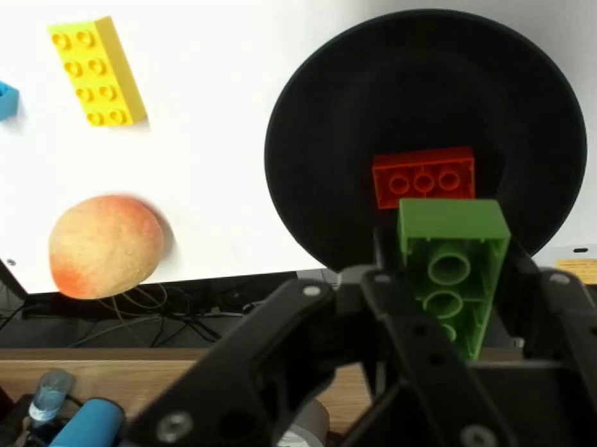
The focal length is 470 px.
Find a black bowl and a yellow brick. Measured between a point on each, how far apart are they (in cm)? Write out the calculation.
Black bowl: pixel (323, 134), depth: about 29.2 cm
Yellow brick: pixel (97, 71), depth: about 29.0 cm
Gap across the image: about 14.4 cm
Depth gap = 29.2 - 29.0 = 0.2 cm
Total distance = sqrt(gap across the image^2 + depth gap^2) = sqrt(14.4^2 + 0.2^2) = 14.4 cm
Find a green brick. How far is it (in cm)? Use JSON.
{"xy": [453, 220], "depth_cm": 15.0}
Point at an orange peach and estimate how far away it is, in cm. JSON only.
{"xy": [106, 247], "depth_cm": 32.5}
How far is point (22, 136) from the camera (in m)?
0.35
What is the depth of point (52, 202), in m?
0.38
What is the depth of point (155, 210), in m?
0.38
